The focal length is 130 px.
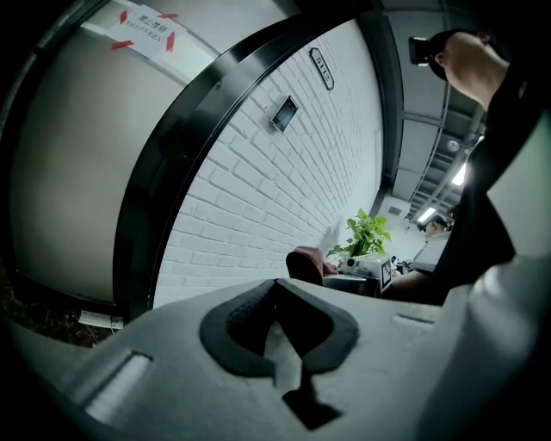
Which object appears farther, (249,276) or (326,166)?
(326,166)

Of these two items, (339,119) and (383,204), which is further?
(383,204)

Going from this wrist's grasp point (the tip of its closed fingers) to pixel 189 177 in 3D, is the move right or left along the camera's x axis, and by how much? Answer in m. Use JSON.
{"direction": "left", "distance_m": 0.250}

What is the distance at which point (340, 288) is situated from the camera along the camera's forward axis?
0.20 m

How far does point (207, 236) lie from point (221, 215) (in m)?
0.10

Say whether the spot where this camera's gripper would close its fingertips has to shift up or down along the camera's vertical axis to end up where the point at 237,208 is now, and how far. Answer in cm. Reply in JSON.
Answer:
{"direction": "up", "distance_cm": 9.6}

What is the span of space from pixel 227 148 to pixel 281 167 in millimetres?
260

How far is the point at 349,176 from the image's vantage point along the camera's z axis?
115.6 cm

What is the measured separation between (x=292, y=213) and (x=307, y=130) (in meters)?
0.45

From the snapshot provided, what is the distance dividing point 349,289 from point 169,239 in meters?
0.51

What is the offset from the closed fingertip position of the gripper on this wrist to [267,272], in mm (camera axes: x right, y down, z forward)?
(-67, 298, 703)

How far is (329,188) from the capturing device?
946 mm

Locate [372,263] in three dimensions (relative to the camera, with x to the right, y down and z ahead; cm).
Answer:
(19.1, 8.8, 21.7)

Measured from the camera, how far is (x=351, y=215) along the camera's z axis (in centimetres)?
176.9

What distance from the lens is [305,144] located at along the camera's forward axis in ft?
1.96

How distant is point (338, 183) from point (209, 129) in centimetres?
104.4

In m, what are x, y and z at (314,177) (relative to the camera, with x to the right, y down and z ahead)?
(0.235, -0.258, 0.760)

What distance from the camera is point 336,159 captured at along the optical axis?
0.87 m

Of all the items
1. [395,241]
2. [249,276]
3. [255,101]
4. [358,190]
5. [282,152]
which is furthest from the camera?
[395,241]

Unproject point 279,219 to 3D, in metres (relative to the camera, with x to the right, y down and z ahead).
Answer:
(0.016, 0.001, 0.689)

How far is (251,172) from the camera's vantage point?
18.62 inches

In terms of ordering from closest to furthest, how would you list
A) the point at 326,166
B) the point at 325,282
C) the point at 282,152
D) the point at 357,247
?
the point at 325,282
the point at 282,152
the point at 326,166
the point at 357,247

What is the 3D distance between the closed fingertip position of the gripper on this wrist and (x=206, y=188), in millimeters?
391

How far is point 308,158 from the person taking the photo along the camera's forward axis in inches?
25.82

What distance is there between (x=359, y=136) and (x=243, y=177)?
129.9cm

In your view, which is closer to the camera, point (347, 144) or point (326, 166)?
point (326, 166)

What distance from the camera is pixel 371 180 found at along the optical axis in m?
2.04
